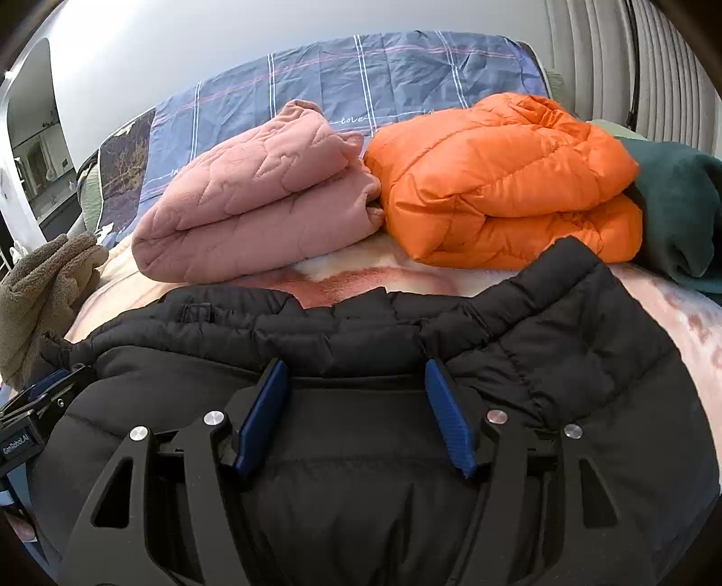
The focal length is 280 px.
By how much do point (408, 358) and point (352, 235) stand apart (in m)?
0.112

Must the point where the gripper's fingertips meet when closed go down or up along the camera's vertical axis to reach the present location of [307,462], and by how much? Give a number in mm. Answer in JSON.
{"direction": "down", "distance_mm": 23}

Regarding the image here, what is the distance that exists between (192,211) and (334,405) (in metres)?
0.179

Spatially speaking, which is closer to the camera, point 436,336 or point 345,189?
point 436,336

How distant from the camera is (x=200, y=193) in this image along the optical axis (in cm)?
18.1

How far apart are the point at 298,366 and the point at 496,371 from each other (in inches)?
3.58

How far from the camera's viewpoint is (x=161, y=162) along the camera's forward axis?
753 millimetres

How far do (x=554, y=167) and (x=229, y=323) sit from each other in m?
0.229

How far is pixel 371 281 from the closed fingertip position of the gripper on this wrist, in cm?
7.1

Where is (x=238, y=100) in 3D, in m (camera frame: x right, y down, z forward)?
(-0.411, -0.673, 0.730)

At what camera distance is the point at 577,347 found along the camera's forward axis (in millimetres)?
103

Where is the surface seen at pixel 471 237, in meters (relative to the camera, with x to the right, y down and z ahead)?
(0.071, -0.034, 0.158)

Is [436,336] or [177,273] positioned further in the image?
[177,273]

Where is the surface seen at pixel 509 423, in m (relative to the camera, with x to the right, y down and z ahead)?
(0.046, 0.039, 0.068)

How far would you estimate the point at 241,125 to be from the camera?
2.452ft

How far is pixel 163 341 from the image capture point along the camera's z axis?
0.129 meters

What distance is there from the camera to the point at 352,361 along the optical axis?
12.1cm

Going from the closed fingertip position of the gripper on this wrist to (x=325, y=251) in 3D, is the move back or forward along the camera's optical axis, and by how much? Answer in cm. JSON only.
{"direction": "forward", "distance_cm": 8.0}

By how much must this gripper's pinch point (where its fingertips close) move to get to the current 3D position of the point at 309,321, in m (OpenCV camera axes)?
(-0.024, -0.023, 0.005)

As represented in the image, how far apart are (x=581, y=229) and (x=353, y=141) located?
18.3 cm

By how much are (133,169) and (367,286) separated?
1223 millimetres

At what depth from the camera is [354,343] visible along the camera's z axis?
0.124m

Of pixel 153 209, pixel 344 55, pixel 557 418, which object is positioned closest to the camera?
pixel 557 418

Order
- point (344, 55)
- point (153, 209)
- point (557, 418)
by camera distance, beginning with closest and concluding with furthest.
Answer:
point (557, 418) < point (153, 209) < point (344, 55)

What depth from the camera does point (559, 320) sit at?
0.112 metres

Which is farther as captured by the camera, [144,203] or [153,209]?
[144,203]

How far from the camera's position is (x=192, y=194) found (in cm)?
18.0
